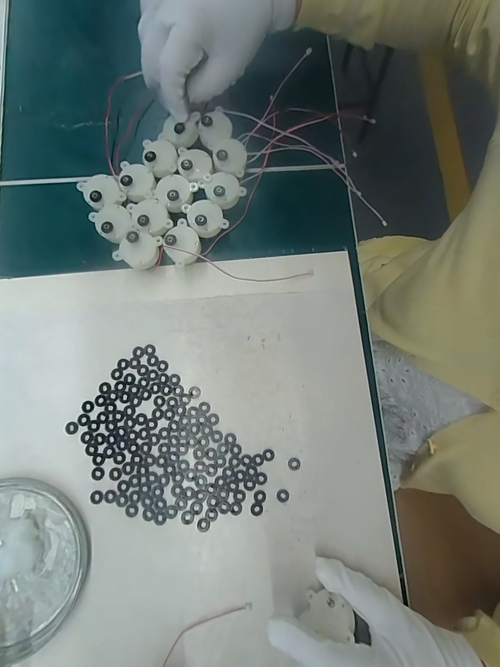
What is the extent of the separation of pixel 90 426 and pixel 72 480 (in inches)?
1.80

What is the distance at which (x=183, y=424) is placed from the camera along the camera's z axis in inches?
11.26

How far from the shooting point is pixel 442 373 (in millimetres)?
254

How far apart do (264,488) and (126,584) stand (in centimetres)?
13.1

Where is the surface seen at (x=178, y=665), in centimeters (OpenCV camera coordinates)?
(-5.6, 26.2, 25.8)

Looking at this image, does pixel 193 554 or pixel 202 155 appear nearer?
pixel 193 554

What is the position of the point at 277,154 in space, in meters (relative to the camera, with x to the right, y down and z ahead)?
(0.028, -0.183, 0.323)

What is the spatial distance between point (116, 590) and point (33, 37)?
552mm

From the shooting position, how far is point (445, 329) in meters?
0.250

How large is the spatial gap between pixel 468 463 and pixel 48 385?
1.166ft

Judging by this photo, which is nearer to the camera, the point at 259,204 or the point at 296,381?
the point at 296,381

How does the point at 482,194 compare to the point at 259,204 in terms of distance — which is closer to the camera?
the point at 482,194

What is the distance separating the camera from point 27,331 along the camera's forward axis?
0.962 feet

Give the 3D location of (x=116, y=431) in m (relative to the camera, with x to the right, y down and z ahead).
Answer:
(-0.117, 0.086, 0.285)

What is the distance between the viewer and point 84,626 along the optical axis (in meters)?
0.250

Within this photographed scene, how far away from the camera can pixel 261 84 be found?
0.339m

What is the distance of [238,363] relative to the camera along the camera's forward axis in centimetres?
29.6

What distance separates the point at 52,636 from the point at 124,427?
159mm

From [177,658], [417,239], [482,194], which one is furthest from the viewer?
[417,239]

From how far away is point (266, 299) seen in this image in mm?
305

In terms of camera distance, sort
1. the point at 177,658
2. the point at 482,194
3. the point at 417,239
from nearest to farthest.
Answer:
1. the point at 482,194
2. the point at 177,658
3. the point at 417,239

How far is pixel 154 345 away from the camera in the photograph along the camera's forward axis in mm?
297

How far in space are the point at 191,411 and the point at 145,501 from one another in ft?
0.270
